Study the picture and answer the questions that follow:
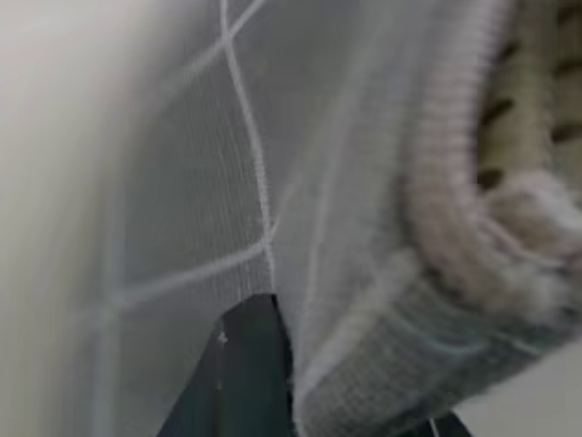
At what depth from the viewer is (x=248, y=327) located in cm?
7.7

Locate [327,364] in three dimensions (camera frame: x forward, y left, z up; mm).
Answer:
(64, -3, -13)

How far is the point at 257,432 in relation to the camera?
63 millimetres

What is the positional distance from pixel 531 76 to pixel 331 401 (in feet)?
0.112

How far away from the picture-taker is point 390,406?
0.203ft

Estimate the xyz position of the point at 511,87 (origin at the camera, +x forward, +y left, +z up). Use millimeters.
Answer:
(67, -19, 12)

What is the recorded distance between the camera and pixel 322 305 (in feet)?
0.216

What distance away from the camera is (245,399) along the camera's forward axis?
2.59 inches

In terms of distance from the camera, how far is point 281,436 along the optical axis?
63 mm

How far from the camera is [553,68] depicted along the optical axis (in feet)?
0.227

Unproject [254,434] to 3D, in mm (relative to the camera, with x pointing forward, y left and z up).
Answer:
(63, 3, -19)

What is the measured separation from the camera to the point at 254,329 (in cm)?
7.7

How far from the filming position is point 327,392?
63mm
